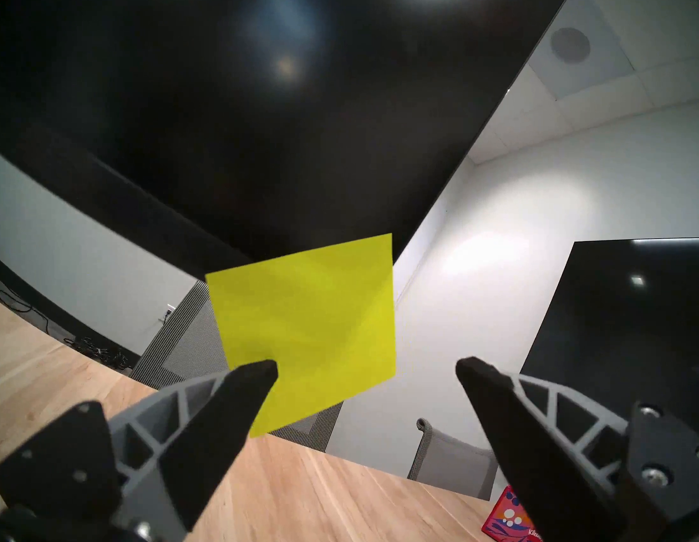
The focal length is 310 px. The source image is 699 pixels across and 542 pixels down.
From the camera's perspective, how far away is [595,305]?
43.26 inches

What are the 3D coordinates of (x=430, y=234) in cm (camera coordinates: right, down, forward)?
(74.3, -33.9, 278.4)

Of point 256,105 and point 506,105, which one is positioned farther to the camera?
point 506,105

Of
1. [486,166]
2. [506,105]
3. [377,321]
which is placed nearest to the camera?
[377,321]

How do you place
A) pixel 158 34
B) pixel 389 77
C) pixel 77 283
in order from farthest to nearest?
pixel 77 283 → pixel 389 77 → pixel 158 34

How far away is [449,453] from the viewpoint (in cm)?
85.9

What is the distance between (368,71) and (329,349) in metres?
0.108

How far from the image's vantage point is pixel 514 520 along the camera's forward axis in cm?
55.8

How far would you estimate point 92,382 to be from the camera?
0.371 meters

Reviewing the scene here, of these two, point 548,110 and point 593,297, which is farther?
point 548,110

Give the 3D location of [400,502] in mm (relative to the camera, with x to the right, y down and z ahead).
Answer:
(98, 460, 553)

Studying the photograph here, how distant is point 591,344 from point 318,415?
3.409ft

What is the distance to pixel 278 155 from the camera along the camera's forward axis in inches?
3.90

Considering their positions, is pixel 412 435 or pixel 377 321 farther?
pixel 412 435

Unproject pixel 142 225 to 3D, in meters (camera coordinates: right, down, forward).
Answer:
(-0.059, -0.013, 0.085)

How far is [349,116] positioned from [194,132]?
52 millimetres

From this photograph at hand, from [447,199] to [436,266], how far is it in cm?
76.0

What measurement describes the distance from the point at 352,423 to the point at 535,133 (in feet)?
8.693

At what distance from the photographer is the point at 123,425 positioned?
0.062 metres

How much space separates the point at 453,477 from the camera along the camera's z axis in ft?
2.820

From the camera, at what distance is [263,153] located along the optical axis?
96 mm

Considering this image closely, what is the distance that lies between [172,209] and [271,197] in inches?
1.19

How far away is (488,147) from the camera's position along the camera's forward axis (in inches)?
105.89
